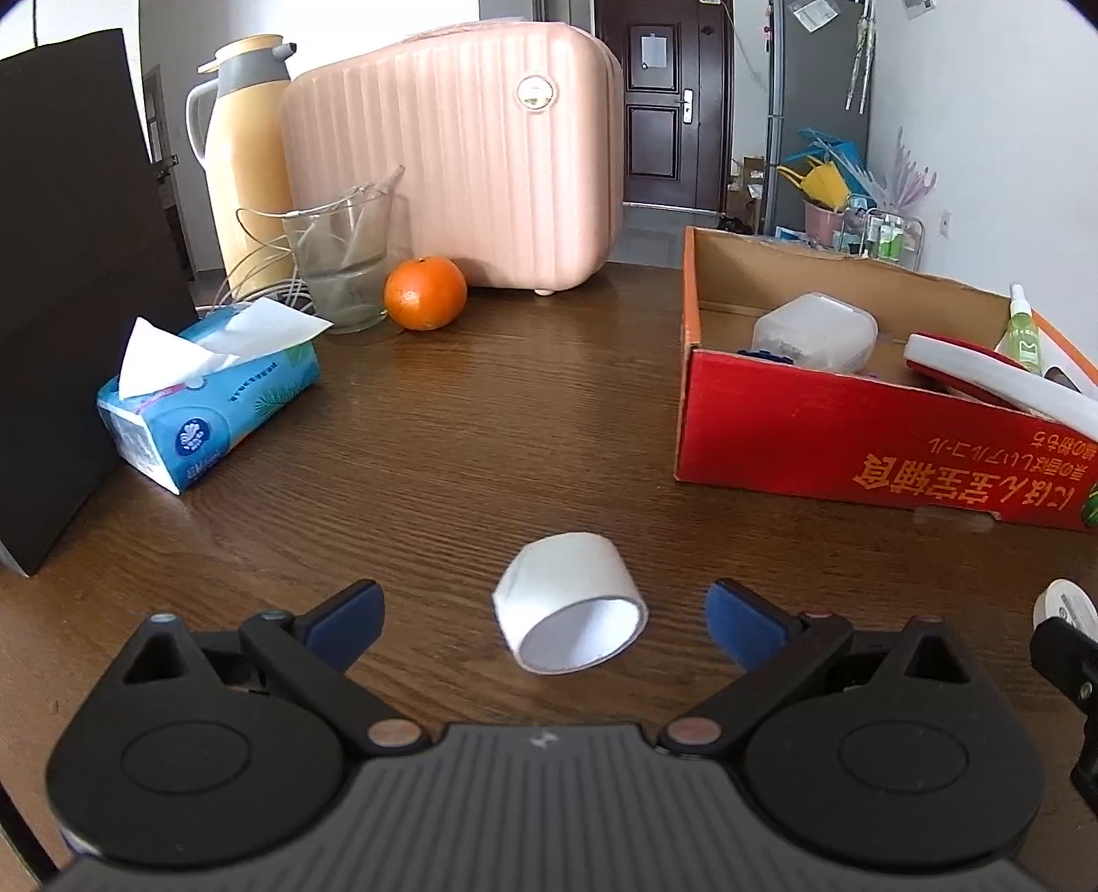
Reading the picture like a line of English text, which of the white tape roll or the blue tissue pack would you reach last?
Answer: the white tape roll
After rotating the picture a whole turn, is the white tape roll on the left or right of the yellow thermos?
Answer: right
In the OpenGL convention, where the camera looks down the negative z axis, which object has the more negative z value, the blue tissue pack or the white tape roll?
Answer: the blue tissue pack
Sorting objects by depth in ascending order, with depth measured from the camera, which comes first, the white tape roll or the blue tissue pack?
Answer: the white tape roll
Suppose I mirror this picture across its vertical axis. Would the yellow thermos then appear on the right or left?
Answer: right
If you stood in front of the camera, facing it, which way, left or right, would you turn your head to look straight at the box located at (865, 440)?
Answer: left
